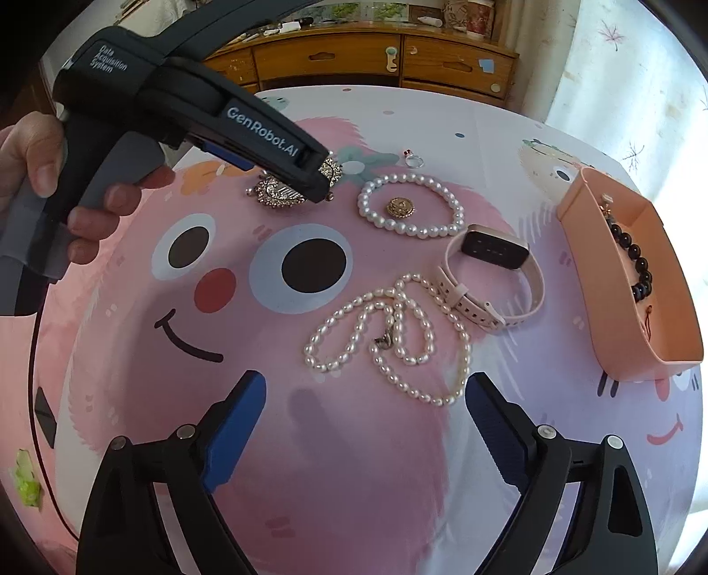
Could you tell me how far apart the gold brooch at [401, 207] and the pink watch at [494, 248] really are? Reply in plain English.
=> From the gold brooch at [401, 207] to the pink watch at [494, 248] it is 7.3 cm.
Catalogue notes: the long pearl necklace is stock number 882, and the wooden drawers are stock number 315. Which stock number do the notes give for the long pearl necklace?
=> The notes list the long pearl necklace as stock number 882.
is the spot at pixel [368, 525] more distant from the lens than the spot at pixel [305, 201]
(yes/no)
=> No.
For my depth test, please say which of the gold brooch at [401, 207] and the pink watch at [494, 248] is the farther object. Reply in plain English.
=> Of the two, the gold brooch at [401, 207] and the pink watch at [494, 248], the farther is the gold brooch.
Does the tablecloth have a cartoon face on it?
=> Yes, it does.
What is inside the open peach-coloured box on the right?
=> There is a string of black beads in the box.
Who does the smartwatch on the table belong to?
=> The photo can't tell me who owns the watch.
